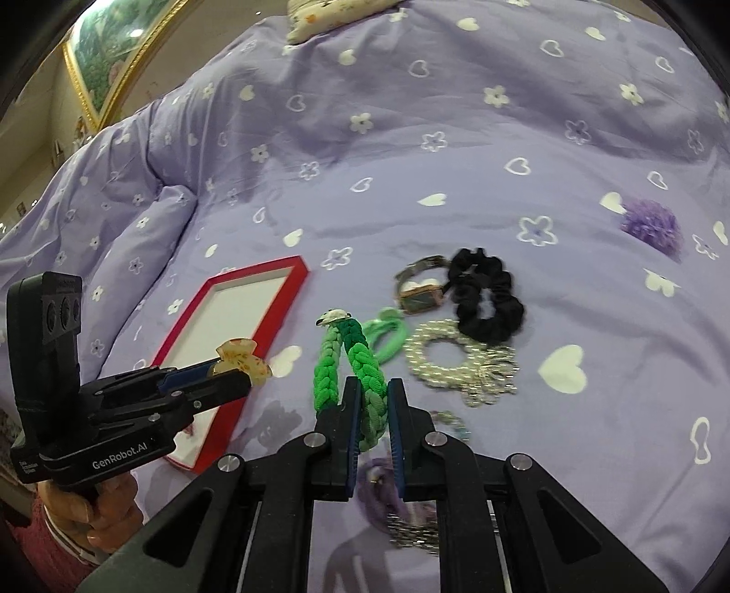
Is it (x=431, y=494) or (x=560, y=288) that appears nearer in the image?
(x=431, y=494)

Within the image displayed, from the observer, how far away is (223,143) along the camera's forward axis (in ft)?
1.706

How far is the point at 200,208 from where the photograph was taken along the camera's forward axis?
2.219ft

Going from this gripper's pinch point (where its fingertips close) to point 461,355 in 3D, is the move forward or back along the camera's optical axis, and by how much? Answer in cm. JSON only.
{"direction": "forward", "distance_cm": 7.3}

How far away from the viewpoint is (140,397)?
0.144 meters

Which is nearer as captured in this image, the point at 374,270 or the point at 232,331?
the point at 374,270

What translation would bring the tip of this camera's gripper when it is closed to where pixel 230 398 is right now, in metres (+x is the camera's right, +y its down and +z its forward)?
(-0.089, 0.018, 0.025)

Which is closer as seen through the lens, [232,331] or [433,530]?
[433,530]

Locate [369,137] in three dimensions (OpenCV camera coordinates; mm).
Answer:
(-2, -317, 438)

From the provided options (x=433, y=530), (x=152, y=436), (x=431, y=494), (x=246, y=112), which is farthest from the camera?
(x=246, y=112)

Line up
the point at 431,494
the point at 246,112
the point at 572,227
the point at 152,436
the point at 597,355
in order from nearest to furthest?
the point at 431,494, the point at 152,436, the point at 597,355, the point at 572,227, the point at 246,112

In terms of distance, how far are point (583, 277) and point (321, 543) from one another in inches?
11.31

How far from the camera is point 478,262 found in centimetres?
22.4

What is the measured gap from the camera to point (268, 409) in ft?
0.755

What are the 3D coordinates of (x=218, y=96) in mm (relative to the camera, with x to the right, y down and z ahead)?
(-354, -502, 432)

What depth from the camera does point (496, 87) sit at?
31.1cm

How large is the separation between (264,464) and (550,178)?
1.348 feet

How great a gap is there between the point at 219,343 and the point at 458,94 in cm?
53.8

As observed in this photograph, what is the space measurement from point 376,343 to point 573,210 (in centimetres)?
27.0

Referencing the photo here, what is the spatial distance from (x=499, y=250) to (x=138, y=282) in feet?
2.677

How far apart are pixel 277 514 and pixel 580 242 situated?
12.06 inches

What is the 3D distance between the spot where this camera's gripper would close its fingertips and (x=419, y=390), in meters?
0.079

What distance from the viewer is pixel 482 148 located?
1.168 ft

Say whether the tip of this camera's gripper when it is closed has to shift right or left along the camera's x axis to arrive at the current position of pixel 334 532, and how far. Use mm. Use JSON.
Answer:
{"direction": "left", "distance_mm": 25}

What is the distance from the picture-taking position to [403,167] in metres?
0.404

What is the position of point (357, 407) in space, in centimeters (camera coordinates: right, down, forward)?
(-0.5, 3.5, 9.8)

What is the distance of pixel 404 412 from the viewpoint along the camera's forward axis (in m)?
0.090
